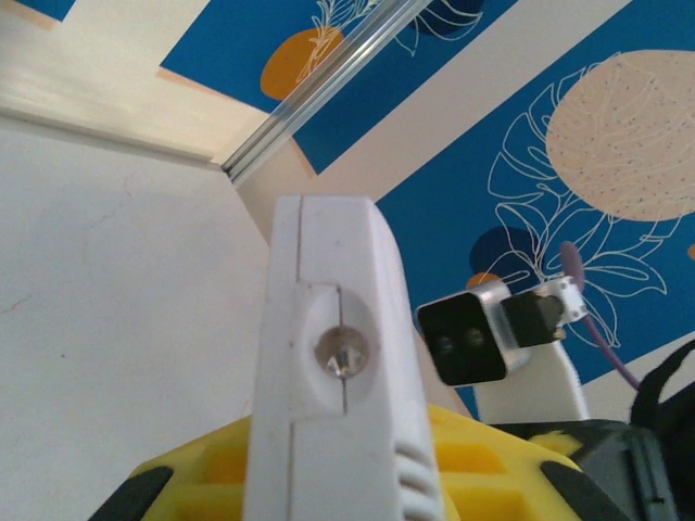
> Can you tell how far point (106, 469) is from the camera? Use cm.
35.1 cm
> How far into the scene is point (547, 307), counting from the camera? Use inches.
7.4 in
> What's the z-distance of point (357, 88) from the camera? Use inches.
29.9 in
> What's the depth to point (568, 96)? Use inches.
24.5 in
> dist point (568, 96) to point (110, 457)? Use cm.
71.6 cm
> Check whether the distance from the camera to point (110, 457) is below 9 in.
No
